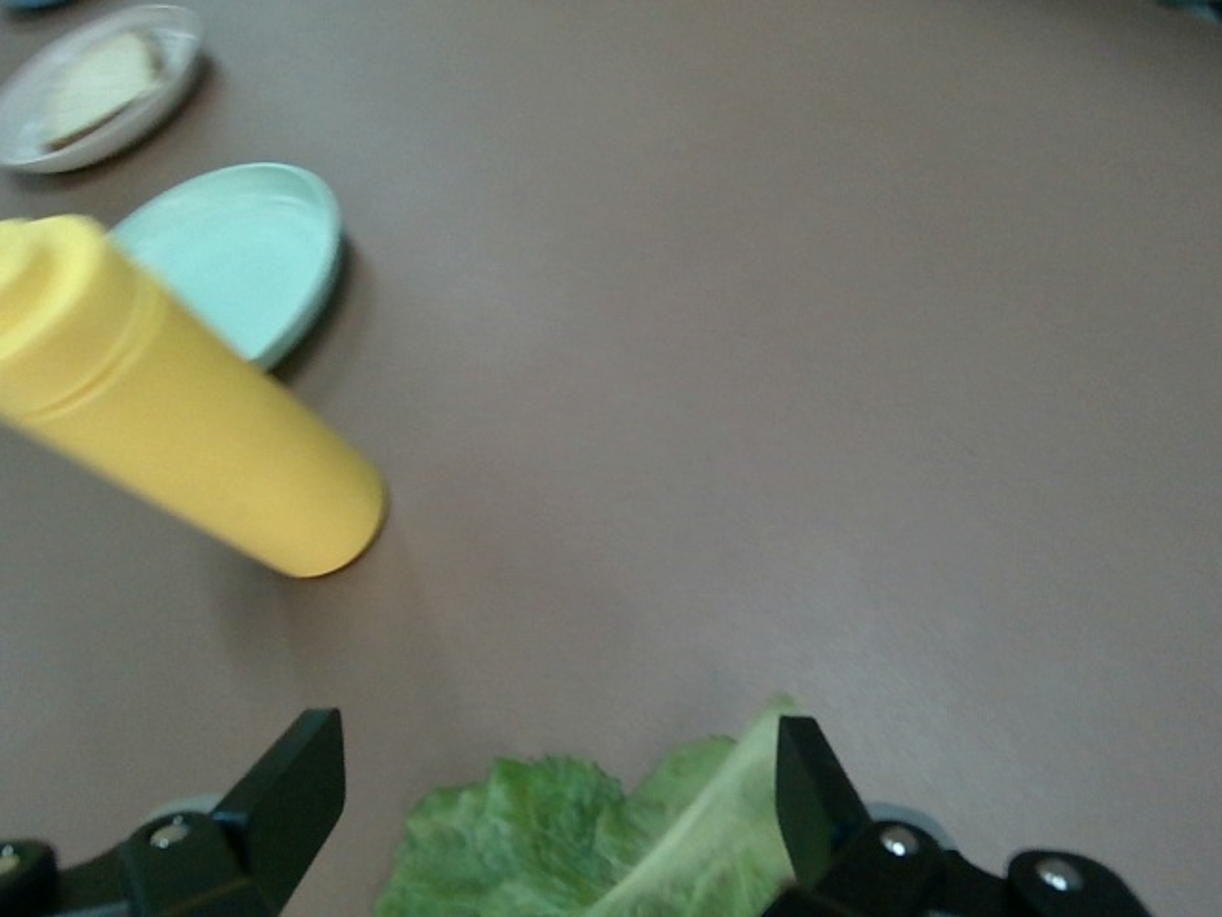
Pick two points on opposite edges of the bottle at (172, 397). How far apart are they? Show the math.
Real size: about 5.7 cm
Edge pixels: (103, 477), (221, 342)
Apparent size = sqrt((221 - 103)^2 + (477 - 342)^2) = 179 px
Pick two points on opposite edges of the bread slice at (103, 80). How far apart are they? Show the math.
Real size: about 11.4 cm
Edge pixels: (45, 124), (155, 42)
Apparent size = sqrt((155 - 45)^2 + (124 - 42)^2) = 137 px
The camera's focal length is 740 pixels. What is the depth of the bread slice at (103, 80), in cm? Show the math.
Distance from the camera = focal length * real size / apparent size = 740 * 11.4 / 137 = 61.6 cm
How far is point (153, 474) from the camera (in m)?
0.24
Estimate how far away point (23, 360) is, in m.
0.19
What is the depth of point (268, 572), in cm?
34.8
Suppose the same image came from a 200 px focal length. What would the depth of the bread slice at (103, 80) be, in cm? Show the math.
Distance from the camera = focal length * real size / apparent size = 200 * 11.4 / 137 = 16.6 cm
